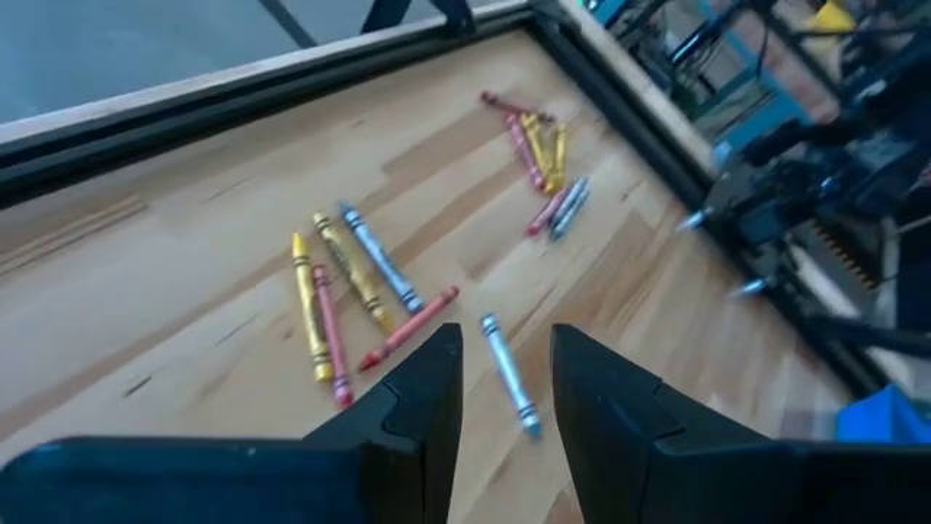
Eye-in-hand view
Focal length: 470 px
Left of the end effector or right of it, where's the yellow crayon @ (298,246)?
Left.
Give the lateral move that would center the gripper on the pink-red crayon @ (399,336). A rough figure will do. Say it as you would aloud.
Left five centimetres.
how far ahead along the gripper direction is the pink-red crayon @ (399,336)
A rough figure will do. Say it as you would aloud.
Sixteen centimetres.
How deep is the yellow crayon @ (298,246) relative to the fingertips, in the gripper's pointing direction? A rough figure will do. Say it as you would aloud.
Eighteen centimetres.
